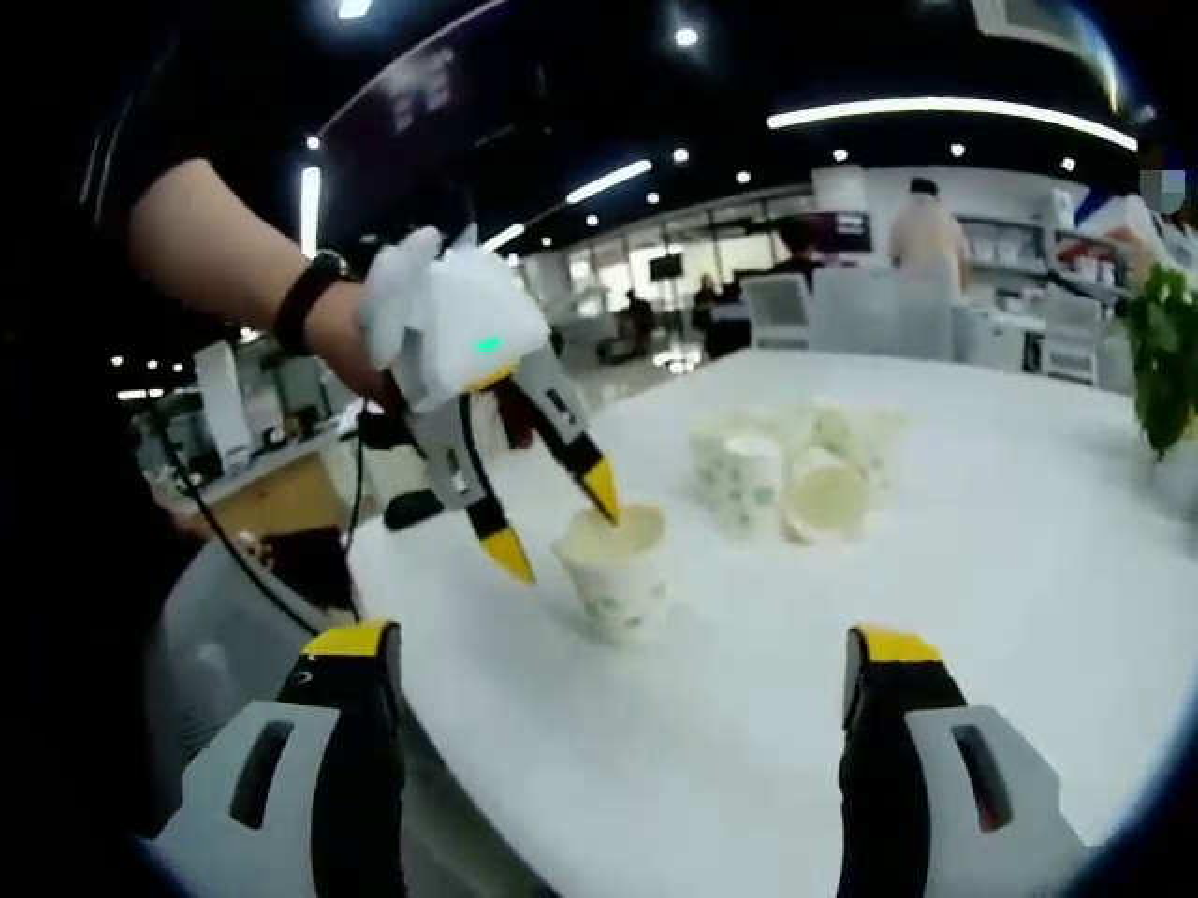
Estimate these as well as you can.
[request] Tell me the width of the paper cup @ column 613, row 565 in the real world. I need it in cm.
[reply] 5.7 centimeters
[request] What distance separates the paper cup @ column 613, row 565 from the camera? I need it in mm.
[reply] 220 millimeters
